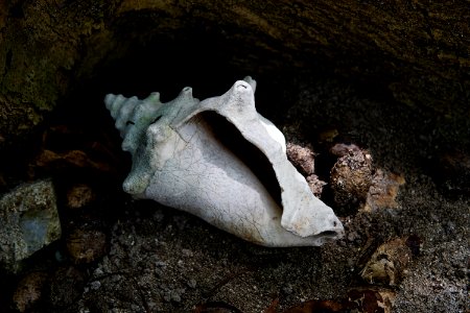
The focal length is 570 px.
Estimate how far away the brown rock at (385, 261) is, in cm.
38.4
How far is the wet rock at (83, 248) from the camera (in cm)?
41.6
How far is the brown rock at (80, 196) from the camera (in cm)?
43.5
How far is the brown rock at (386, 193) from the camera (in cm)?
42.6
